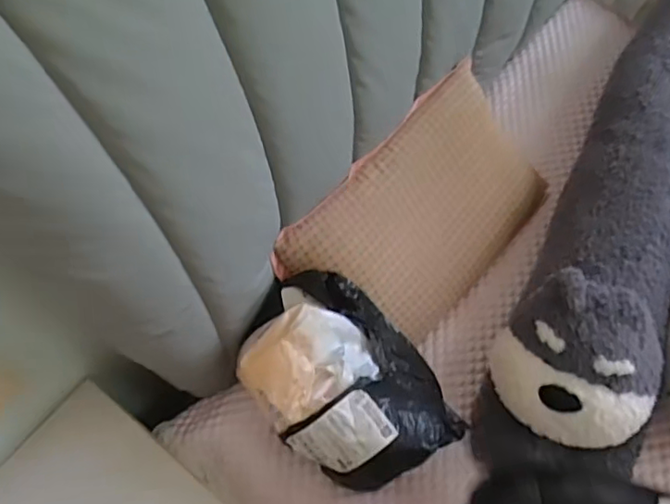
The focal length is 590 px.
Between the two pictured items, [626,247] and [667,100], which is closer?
[626,247]

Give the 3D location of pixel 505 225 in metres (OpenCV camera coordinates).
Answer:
(0.269, -0.041, 0.927)

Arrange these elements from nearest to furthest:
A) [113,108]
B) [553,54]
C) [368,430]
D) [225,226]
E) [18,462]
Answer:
[113,108] → [225,226] → [368,430] → [18,462] → [553,54]

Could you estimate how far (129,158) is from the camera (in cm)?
48.9

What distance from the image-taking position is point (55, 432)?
2.625ft

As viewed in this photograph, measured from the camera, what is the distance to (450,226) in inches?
34.86

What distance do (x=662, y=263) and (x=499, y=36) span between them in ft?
1.40

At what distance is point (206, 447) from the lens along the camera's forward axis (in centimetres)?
84.4

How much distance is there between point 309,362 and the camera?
73.7cm

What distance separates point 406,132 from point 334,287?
0.27 m

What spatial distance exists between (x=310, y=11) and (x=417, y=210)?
355 mm

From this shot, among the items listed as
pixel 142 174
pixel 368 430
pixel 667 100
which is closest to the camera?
pixel 142 174

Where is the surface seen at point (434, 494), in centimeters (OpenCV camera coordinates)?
(13.5, 32.7, 79.7)

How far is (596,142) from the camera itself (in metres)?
0.89

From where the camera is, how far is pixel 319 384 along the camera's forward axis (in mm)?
745

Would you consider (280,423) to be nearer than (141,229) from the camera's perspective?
No

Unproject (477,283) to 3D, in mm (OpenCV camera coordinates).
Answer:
(227, 49, 935)

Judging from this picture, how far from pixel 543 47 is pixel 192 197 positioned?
2.755 ft

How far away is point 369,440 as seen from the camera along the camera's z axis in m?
0.71

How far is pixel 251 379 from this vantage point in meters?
0.73

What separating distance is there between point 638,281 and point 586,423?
20.9 centimetres

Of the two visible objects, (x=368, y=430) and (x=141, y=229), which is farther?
(x=368, y=430)

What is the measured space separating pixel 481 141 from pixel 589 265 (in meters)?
0.25
